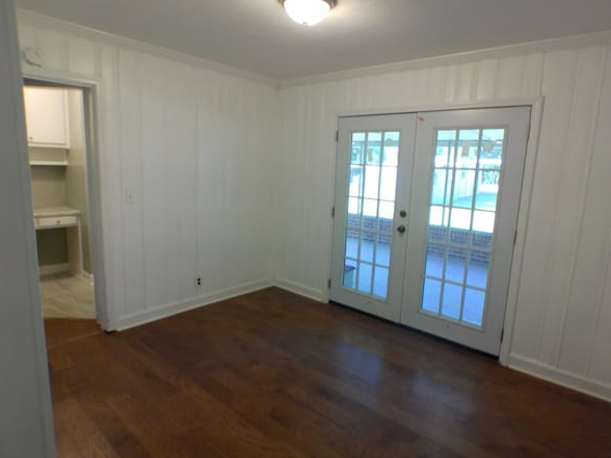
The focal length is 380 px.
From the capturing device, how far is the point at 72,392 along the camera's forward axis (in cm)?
250

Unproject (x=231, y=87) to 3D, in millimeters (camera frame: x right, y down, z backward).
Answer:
(-776, -1478, -3962)

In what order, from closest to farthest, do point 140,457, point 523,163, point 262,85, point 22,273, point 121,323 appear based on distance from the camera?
point 22,273, point 140,457, point 523,163, point 121,323, point 262,85

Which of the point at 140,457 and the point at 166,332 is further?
the point at 166,332

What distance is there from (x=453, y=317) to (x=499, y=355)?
18.0 inches

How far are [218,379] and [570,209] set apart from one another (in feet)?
9.18

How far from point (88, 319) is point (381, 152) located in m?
3.23

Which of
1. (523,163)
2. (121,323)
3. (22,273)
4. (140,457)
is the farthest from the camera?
(121,323)

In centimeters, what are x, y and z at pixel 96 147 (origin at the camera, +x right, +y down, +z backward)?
(-173, -67, -314)

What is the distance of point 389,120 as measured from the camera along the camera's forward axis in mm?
3546

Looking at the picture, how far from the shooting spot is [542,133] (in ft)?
9.04

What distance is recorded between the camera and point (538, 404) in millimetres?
2544

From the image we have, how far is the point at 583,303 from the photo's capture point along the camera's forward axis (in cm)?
268

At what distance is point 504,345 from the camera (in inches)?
120

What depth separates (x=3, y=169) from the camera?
81 centimetres

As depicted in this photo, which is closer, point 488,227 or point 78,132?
point 488,227

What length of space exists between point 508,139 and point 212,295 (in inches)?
126

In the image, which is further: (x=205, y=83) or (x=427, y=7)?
(x=205, y=83)

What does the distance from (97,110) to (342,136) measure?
2.23m

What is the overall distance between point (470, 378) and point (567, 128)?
1952 millimetres

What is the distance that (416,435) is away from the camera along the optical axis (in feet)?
7.25

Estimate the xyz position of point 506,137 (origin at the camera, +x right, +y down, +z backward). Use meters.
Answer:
(1.55, -0.71, -2.90)

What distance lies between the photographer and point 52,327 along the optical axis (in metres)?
3.44
